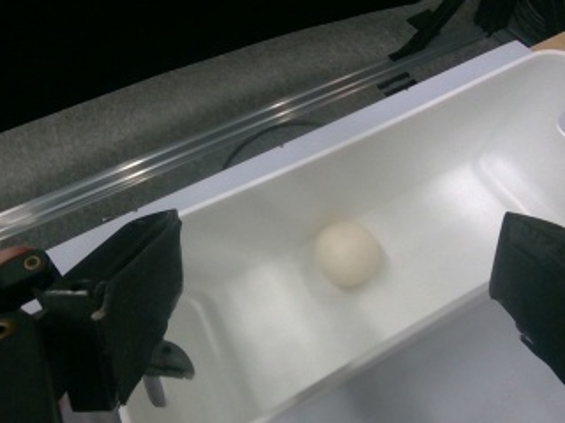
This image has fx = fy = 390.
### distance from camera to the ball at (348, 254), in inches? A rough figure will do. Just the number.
10

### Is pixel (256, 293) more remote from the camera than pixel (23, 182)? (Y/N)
N

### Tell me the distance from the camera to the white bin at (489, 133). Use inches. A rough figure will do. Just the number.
10

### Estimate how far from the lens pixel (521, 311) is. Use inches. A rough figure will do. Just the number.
3

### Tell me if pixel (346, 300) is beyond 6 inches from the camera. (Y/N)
Y

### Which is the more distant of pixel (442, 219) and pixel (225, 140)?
pixel (225, 140)

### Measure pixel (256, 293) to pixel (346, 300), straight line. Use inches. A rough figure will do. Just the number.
2

